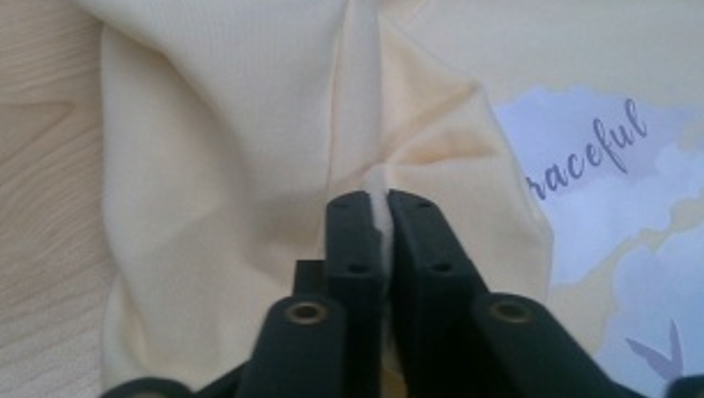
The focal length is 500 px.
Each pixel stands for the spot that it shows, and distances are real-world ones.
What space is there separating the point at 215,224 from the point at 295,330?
2.25 inches

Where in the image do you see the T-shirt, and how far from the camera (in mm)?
(228, 102), 122 mm

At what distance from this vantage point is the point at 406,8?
7.02 inches

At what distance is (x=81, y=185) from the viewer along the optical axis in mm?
131

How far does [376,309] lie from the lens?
0.260ft

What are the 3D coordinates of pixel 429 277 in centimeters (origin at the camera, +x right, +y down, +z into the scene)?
(1.2, 1.2, 7.7)

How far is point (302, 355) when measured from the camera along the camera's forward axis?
0.208 ft

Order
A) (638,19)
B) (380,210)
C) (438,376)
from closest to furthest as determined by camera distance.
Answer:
(438,376) < (380,210) < (638,19)

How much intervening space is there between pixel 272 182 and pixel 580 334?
3.53 inches

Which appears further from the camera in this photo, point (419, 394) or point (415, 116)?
point (415, 116)

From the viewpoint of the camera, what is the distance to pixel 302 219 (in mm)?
120

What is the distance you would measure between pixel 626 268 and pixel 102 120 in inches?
6.24

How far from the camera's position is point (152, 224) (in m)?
0.112

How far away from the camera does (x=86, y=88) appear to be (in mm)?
145

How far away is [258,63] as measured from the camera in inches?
5.12

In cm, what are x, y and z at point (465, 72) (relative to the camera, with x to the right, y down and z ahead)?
(3.9, -4.3, 17.4)

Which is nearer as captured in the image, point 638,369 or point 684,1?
point 638,369

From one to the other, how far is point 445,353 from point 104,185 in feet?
0.309
